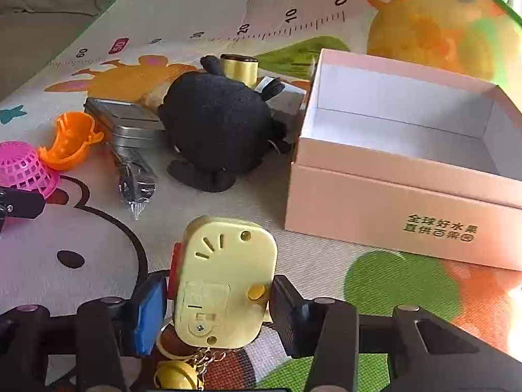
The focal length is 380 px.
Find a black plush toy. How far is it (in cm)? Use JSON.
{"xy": [221, 124], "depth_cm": 26.3}
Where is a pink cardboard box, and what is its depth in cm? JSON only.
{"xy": [437, 191], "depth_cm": 19.8}
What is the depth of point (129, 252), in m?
0.238
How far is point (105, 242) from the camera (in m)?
0.245
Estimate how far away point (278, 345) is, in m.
0.183
